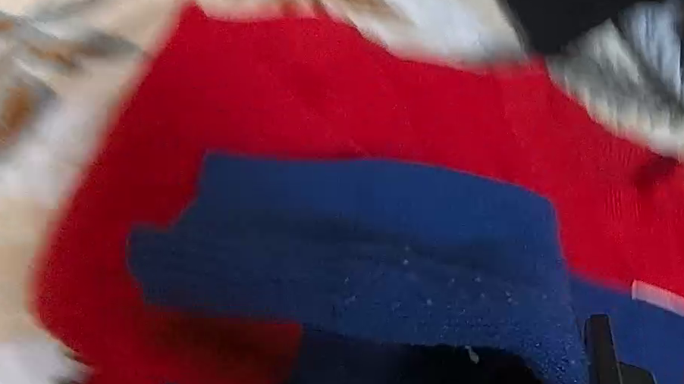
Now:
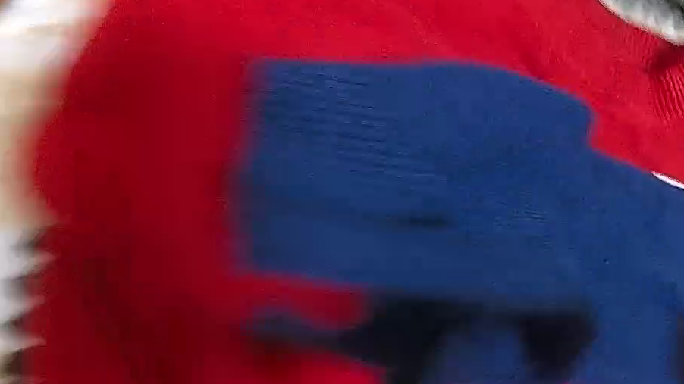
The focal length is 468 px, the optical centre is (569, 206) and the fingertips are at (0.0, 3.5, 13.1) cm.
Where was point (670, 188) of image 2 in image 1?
[646, 307]
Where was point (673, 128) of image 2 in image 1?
[656, 238]
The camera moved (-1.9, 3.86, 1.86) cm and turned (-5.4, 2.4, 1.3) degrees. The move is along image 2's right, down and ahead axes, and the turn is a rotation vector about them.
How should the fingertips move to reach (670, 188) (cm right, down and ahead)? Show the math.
In image 1: (646, 307)
Lens distortion: small
Corrected for the turn = (646, 307) rotated by (5.4, -2.4, -1.3) degrees = (627, 260)
Shift in y = 260 - 188 = 72 px
Pixels from centre = 260 - 206 = 54 px
Depth = (focal length * move down - pixels from centre * move ahead) / shift = (468 * 3.86 - 54 * 1.86) / 72 = (1806.48 - 100.44) / 72 = 1706.04 / 72 = 23.7 cm
Right of the camera = (x - centre x) * depth / focal length = (670 - 569) * 23.7 / 468 = 5.1 cm
Down from the camera = (y - centre y) * depth / focal length = (188 - 206) * 23.7 / 468 = -0.9 cm
From the fingertips = (right, down, depth) - fingertips = (5.1, -0.9, 23.7) - (0.0, 3.5, 13.1) = (5.1, -4.4, 10.6) cm
Between the fingers? no
